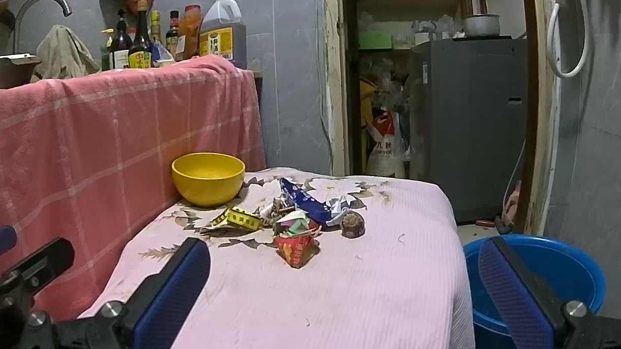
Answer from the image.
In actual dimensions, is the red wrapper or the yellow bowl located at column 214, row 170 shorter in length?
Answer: red wrapper
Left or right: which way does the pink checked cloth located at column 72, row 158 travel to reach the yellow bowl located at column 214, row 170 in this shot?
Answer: right
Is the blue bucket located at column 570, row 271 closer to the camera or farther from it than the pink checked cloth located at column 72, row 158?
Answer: farther
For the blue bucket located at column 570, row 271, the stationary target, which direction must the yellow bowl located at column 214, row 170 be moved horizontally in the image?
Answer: right
